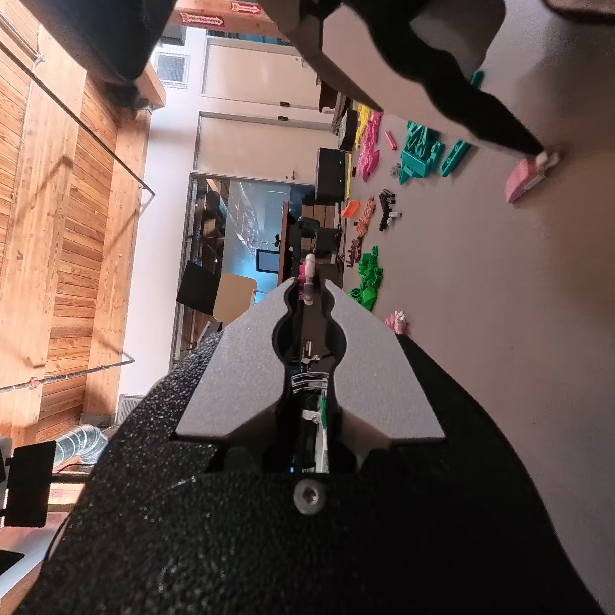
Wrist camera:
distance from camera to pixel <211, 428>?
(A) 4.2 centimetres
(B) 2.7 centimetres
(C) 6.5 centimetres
(C) 6.5 centimetres
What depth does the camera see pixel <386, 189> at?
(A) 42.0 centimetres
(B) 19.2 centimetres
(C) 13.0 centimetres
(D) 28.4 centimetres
(D) 28.4 centimetres
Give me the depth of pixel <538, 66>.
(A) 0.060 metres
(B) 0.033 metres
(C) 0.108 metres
(C) 0.108 metres
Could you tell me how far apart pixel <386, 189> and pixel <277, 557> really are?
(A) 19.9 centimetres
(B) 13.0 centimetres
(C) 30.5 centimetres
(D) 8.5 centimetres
(C) 30.5 centimetres
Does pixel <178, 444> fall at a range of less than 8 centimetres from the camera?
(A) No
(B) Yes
(B) Yes
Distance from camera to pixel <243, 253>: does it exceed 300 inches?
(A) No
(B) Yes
(A) No
